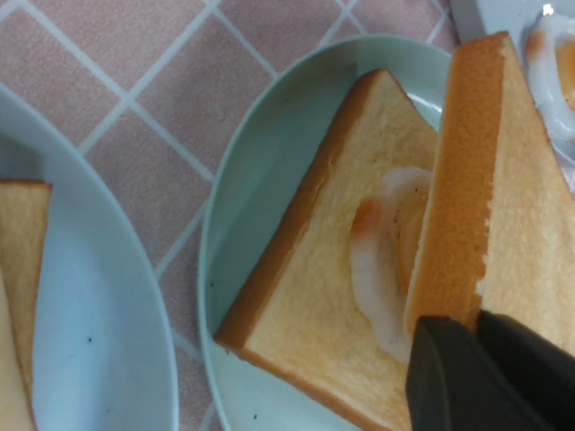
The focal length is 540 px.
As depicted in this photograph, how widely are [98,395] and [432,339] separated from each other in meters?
0.09

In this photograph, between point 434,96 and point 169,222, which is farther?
point 434,96

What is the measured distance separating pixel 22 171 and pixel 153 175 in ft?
0.14

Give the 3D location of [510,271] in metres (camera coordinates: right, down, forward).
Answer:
(0.057, 0.014, 0.143)

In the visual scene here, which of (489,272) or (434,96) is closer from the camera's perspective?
(489,272)

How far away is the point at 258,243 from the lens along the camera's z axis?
0.18 meters

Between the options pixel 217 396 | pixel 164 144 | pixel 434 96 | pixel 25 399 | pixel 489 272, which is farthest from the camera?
pixel 434 96

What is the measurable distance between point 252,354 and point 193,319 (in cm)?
2.4

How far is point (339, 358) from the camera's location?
6.79 inches

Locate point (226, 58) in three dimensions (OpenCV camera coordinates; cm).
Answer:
(-2.2, -5.6, 19.1)

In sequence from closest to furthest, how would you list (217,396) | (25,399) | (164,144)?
(25,399), (217,396), (164,144)

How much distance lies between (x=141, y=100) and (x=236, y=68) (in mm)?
40

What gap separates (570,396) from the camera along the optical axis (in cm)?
8.6

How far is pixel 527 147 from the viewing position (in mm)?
166

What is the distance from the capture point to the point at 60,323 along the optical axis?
0.14m

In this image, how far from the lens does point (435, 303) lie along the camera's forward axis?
125 millimetres

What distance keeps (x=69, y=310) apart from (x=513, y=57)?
14.5 centimetres

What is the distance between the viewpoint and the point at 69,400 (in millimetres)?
139

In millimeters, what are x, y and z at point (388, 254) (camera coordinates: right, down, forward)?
(33, 13, 181)

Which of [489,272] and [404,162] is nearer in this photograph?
[489,272]

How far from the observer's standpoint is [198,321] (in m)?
0.17

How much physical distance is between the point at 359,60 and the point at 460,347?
13.6 centimetres

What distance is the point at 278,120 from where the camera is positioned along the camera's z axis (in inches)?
7.45
